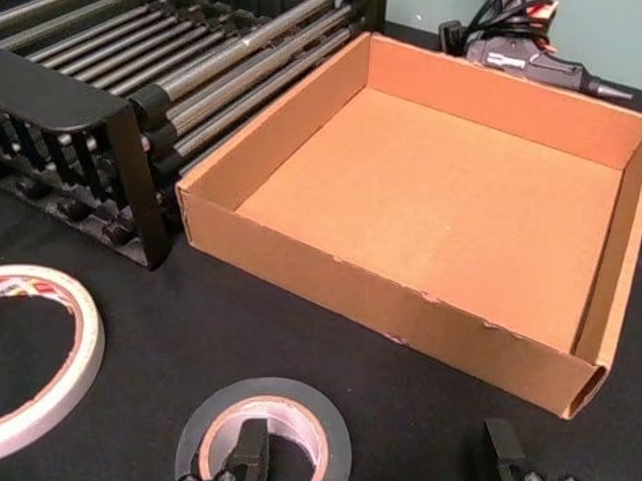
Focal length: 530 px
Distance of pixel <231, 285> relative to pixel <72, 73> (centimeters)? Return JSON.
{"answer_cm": 22.6}
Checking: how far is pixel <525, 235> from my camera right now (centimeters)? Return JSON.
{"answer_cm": 28.9}
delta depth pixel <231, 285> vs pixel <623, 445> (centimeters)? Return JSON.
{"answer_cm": 6.1}
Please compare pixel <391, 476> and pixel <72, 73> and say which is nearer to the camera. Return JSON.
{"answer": "pixel <391, 476>"}
